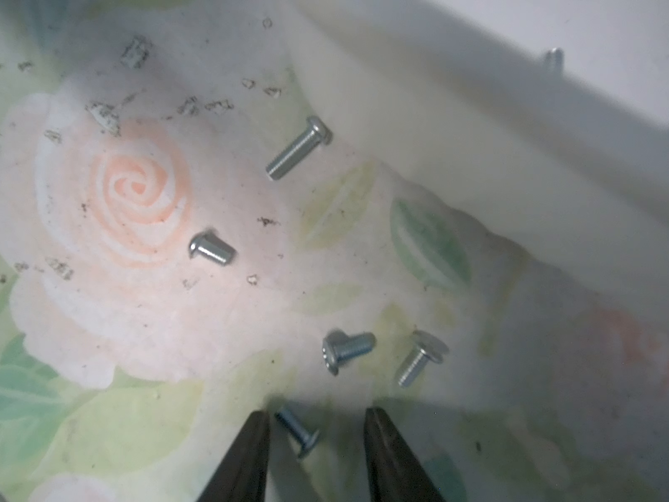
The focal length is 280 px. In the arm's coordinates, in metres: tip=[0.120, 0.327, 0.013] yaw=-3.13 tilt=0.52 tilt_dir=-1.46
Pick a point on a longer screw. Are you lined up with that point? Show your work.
Longer screw: at (318, 134)
Spot straight below the gripper: (310, 415)
Gap right in the picture ~ 0.003 m
Gap up in the picture ~ 0.092 m
Picture right, in the arm's axes = (cos(yaw), sin(yaw)) = (cos(-3.13), sin(-3.13)) = (-1.000, -0.012)
Picture up, in the arm's axes = (-sin(yaw), cos(yaw)) = (0.012, -1.000)
Move = gap right * picture right + gap up * picture up = 0.003 * (-1.000, -0.012) + 0.092 * (0.012, -1.000) = (-0.002, -0.092) m
Target = tip + move = (0.120, 0.327) + (-0.002, -0.092) = (0.118, 0.235) m
Length of the move = sqrt((-0.002)**2 + (-0.092)**2) = 0.092 m
Lined up (within 0.02 m)? 0.092 >= 0.02, so no
